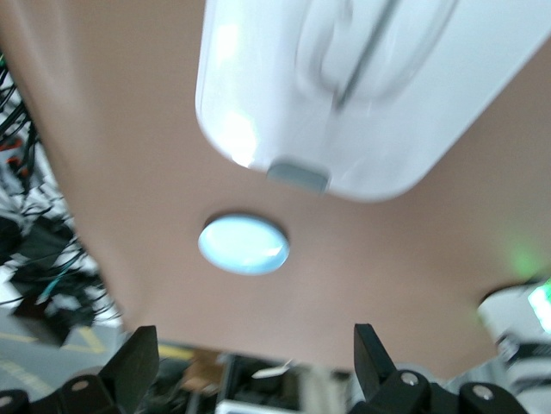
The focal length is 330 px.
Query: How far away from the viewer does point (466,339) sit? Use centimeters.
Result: 91.5 cm
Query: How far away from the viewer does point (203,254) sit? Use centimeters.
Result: 74.6 cm
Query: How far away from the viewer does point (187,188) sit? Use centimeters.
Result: 59.6 cm
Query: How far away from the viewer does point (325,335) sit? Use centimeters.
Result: 99.6 cm
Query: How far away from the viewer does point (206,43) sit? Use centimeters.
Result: 26.0 cm
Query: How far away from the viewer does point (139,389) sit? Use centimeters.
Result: 13.0 cm
